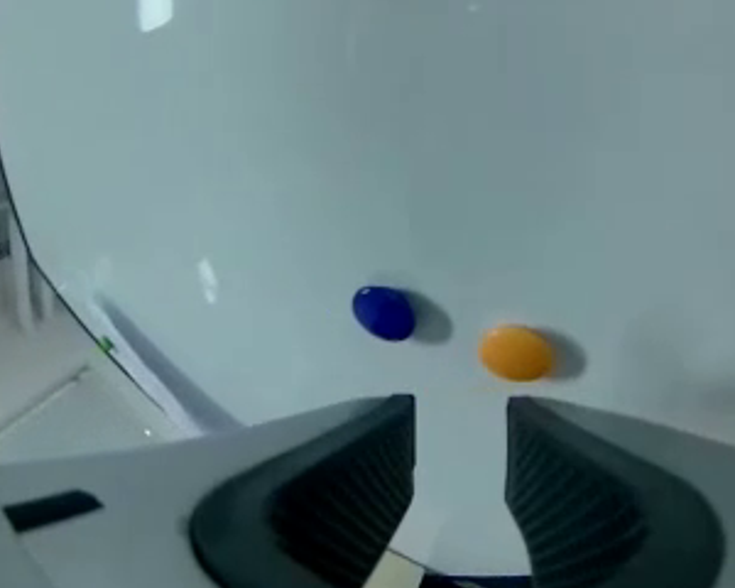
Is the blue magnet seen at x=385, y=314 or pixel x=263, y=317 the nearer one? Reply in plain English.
The nearer to the camera, of the blue magnet seen at x=385, y=314 and pixel x=263, y=317, is the blue magnet seen at x=385, y=314.
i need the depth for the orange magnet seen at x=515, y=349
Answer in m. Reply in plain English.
The z-distance from the camera to the orange magnet seen at x=515, y=349 is 0.14 m.
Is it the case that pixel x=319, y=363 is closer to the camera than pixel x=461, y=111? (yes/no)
no
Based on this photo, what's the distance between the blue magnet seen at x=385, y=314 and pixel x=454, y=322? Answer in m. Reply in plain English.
The straight-line distance between the blue magnet seen at x=385, y=314 and pixel x=454, y=322 is 0.03 m.
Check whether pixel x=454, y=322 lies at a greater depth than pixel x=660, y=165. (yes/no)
yes
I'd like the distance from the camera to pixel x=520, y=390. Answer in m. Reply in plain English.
Pixel x=520, y=390 is at a depth of 0.16 m.
